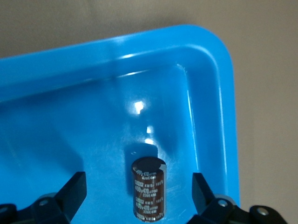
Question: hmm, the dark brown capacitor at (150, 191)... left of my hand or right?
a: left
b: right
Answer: b: right

